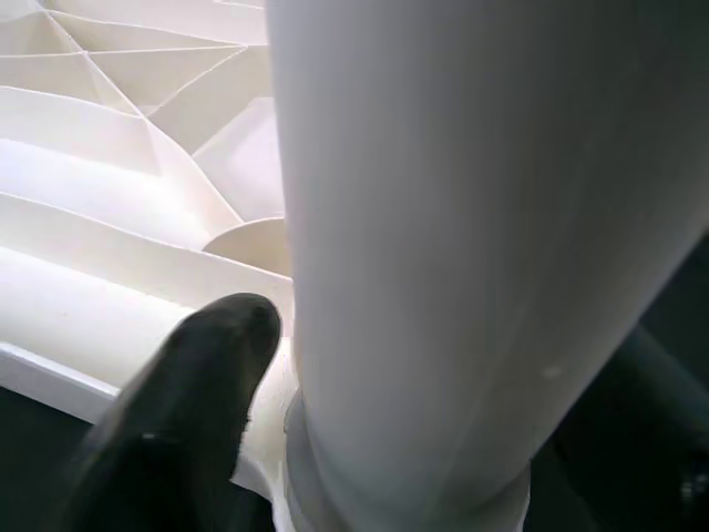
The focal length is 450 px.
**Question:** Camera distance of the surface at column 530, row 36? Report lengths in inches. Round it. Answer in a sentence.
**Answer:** Seen from the camera, the surface at column 530, row 36 lies at a depth of 2 in.

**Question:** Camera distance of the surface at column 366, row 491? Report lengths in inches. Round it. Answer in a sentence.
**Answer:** Seen from the camera, the surface at column 366, row 491 lies at a depth of 3 in.

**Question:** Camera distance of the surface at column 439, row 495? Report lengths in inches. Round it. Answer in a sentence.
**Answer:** Seen from the camera, the surface at column 439, row 495 lies at a depth of 3 in.

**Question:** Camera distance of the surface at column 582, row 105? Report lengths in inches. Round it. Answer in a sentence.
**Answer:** Seen from the camera, the surface at column 582, row 105 lies at a depth of 2 in.

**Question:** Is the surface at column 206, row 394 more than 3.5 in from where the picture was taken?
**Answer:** No

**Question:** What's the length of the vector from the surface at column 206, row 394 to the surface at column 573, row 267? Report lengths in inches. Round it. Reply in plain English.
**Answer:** Straight-line distance, the surface at column 206, row 394 to the surface at column 573, row 267: 2 in.

